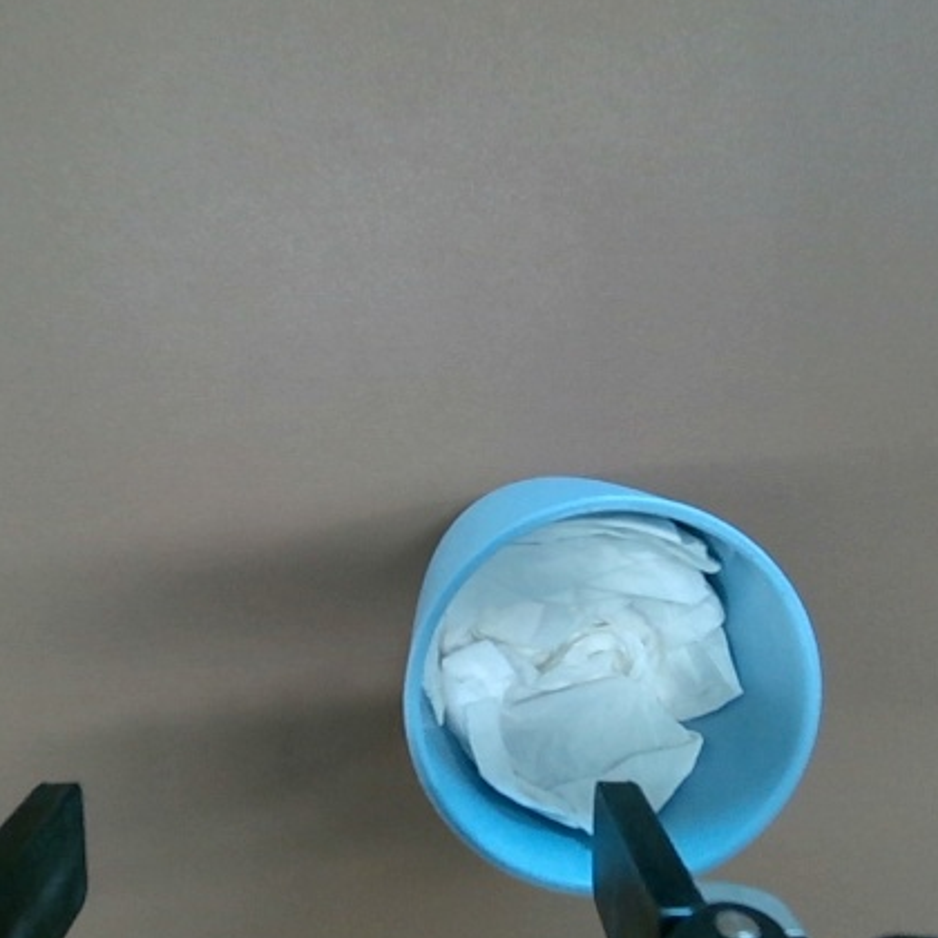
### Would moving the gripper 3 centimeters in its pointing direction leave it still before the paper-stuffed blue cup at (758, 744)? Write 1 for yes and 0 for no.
0

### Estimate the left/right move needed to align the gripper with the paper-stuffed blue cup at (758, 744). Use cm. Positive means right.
8.4

